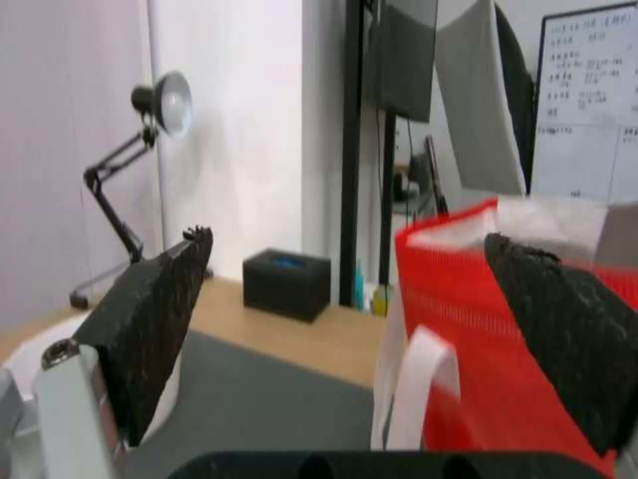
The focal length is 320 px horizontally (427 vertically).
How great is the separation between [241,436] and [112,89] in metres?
1.080

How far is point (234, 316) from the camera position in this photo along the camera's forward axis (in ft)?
2.683

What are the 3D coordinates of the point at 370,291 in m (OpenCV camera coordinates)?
(0.187, 0.140, 1.215)

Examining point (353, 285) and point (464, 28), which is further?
point (464, 28)

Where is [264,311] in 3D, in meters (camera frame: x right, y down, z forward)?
(-0.143, 0.135, 0.832)

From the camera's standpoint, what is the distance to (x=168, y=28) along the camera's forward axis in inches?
38.34

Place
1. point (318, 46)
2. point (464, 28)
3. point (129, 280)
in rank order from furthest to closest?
point (464, 28) → point (318, 46) → point (129, 280)

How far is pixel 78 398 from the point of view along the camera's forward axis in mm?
62

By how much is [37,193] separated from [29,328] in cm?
58.5

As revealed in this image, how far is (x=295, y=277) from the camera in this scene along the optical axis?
2.537 feet

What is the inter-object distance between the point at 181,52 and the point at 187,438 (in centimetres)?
84.4

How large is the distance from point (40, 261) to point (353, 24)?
122.6cm

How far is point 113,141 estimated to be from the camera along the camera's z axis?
1.162 metres

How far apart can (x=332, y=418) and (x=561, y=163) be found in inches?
105.51

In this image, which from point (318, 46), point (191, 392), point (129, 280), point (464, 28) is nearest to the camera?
point (129, 280)

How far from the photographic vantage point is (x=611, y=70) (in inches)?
86.03

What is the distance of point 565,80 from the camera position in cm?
229.3

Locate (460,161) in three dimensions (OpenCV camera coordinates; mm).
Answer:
(857, -365, 1986)

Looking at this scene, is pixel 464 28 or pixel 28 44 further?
pixel 464 28

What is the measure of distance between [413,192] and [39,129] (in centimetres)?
198.1

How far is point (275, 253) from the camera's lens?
2.990ft

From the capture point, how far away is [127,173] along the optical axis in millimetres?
1096

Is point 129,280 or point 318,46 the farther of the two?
point 318,46
